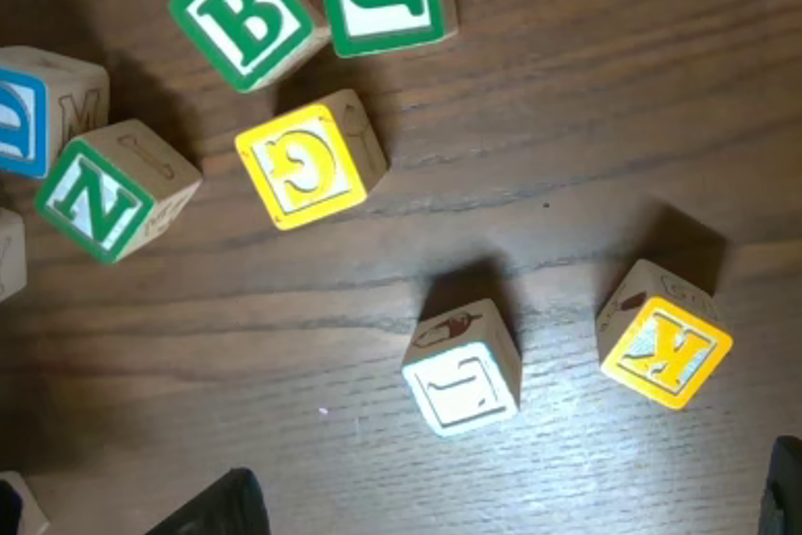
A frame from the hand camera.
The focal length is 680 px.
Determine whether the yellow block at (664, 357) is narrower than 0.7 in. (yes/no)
no
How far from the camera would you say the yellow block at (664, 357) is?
20.5 cm
